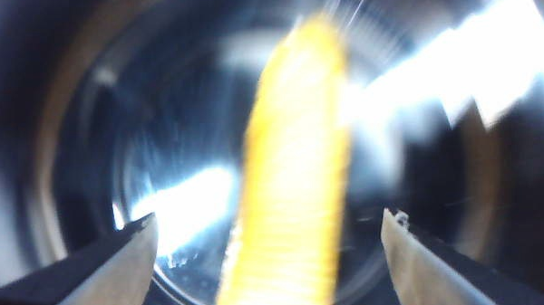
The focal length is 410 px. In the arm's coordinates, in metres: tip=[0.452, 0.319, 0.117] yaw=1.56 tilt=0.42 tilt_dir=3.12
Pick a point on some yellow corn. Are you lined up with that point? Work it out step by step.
Yellow corn: pixel (290, 200)
Where the gripper would land: (278, 219)
Error right in the picture ≈ 0.004 m
Error up in the picture ≈ 0.006 m
Picture right, in the arm's axes = (cos(yaw), sin(yaw)) = (cos(1.56), sin(1.56)) = (0.011, 1.000)
Picture up, in the arm's axes = (-sin(yaw), cos(yaw)) = (-1.000, 0.011)
Move = error right × picture right + error up × picture up = 0.004 × (0.011, 1.000) + 0.006 × (-1.000, 0.011) = (-0.006, 0.004) m
Target = tip + move = (0.452, 0.319) + (-0.006, 0.004) = (0.446, 0.323) m
Length of the move = √((-0.006)² + 0.004²) = 0.007 m
Lined up (within 0.02 m)? 0.007 < 0.02, so yes
